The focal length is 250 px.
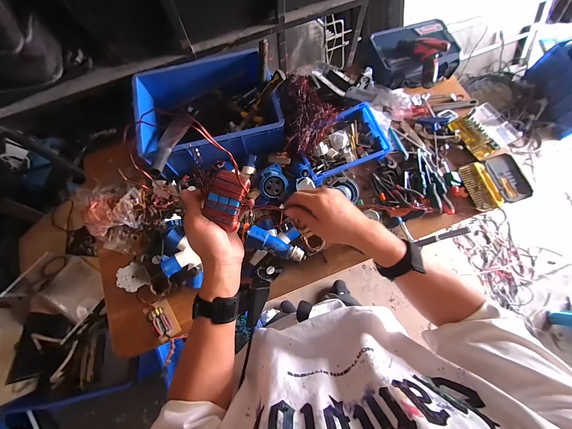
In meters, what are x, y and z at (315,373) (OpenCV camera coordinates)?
(0.037, 0.202, 0.311)

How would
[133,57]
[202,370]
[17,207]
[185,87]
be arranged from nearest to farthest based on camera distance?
1. [202,370]
2. [133,57]
3. [185,87]
4. [17,207]

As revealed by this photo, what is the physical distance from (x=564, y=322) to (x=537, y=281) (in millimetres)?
256

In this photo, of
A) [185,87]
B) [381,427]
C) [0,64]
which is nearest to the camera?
[381,427]

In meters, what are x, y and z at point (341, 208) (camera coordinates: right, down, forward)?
(0.083, -0.009, 0.364)

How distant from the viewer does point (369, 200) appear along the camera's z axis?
0.943 meters

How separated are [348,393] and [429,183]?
2.748ft

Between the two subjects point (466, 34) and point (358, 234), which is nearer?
point (358, 234)

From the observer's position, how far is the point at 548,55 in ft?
6.149

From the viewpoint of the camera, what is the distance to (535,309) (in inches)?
61.34

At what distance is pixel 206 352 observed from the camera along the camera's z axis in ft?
1.062

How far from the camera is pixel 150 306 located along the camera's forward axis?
801mm

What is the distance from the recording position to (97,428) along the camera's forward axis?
129.5 centimetres

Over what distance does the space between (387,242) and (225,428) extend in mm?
317

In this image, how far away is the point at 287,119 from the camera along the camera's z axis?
0.828 m

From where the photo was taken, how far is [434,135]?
0.996 metres

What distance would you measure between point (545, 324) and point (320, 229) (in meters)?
2.084

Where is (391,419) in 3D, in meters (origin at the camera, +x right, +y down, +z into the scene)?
(0.096, 0.185, 0.222)

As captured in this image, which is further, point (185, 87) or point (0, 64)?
point (185, 87)

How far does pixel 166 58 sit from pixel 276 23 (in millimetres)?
441

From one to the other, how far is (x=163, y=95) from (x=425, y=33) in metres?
1.111

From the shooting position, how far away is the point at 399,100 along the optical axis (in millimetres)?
1024

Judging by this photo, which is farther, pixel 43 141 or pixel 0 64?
pixel 43 141
